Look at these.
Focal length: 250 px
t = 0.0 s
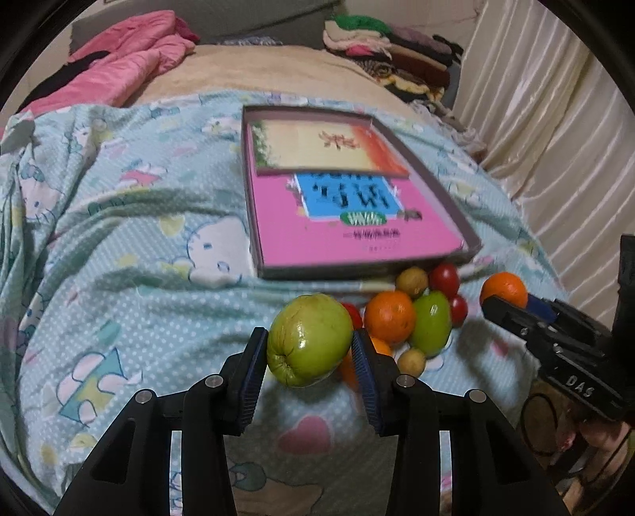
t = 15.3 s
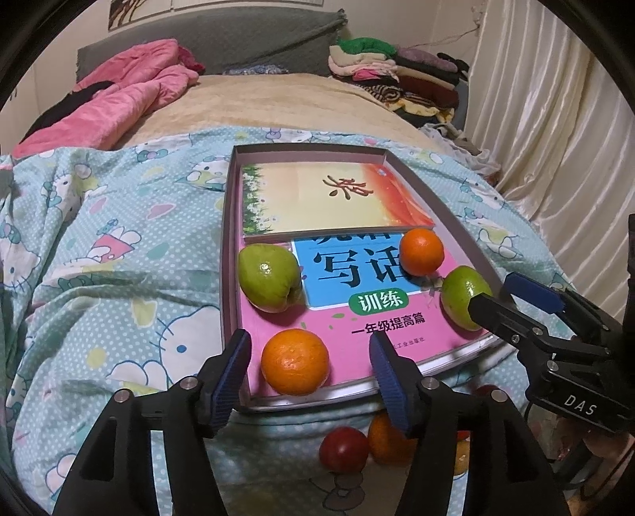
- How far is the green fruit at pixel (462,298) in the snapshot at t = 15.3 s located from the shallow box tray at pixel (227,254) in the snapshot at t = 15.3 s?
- 0.176 metres.
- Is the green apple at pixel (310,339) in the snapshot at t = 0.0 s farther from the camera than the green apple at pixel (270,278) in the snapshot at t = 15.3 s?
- No.
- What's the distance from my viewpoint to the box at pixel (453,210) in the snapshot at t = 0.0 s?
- 0.245 metres.
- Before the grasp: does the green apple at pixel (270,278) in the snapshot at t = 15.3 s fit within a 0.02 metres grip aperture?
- No.
